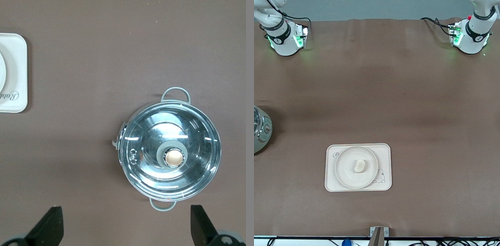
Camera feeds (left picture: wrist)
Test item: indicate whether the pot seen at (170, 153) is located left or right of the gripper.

right

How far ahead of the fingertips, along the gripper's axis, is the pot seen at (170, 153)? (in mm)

roughly 298 millimetres

